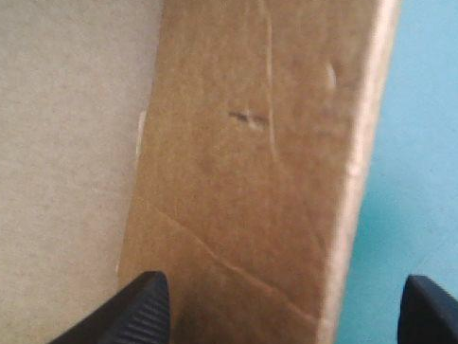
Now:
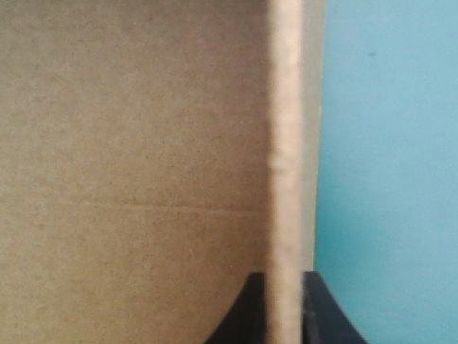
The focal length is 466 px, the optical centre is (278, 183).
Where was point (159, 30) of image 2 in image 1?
out of view
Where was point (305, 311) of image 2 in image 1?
on the gripper
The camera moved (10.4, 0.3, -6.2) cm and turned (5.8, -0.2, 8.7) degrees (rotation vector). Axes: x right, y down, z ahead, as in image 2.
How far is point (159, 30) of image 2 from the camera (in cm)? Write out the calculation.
In image 1: out of view, so can't triangulate
Estimated depth ≈ 16.3 cm
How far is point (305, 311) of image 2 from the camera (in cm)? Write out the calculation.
In image 1: it moves with the camera, so can't triangulate
Estimated depth ≈ 9.8 cm
